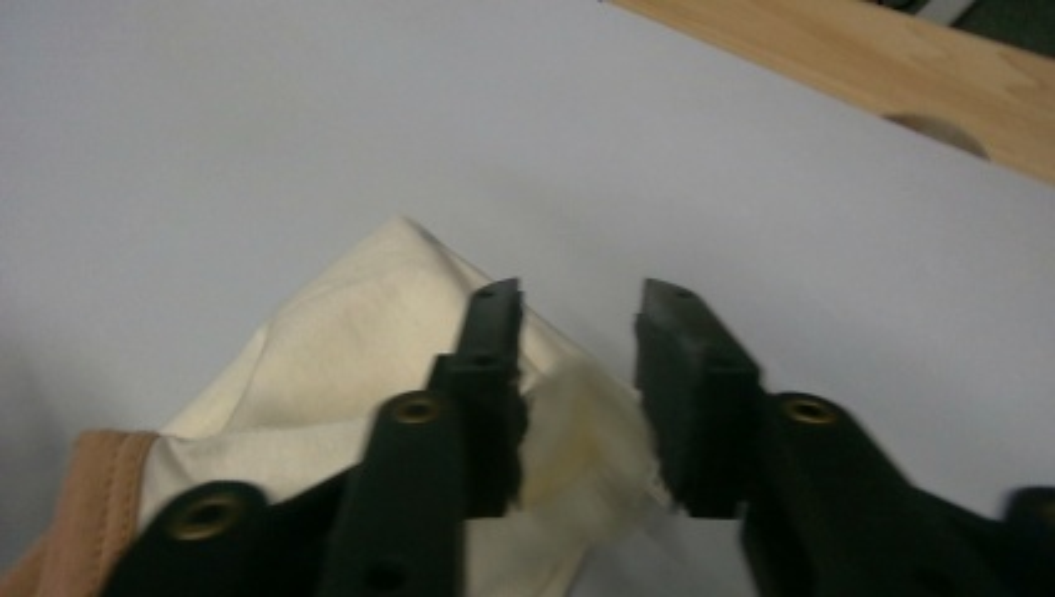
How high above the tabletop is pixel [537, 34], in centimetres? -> 0.0 cm
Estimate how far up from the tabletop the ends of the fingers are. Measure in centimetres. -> 4.7 cm
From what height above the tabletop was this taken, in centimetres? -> 14.7 cm
